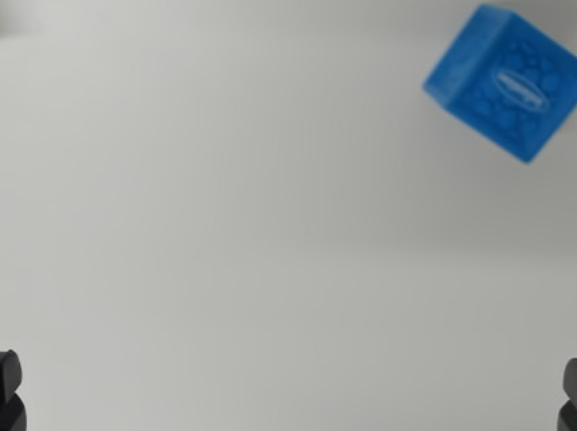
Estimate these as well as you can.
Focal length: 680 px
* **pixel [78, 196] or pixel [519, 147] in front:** Pixel [519, 147]
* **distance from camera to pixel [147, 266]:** 40.7 cm
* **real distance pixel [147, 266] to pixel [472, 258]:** 19.4 cm
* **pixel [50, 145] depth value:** 38.1 cm
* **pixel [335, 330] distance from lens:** 42.3 cm
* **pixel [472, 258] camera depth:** 40.7 cm
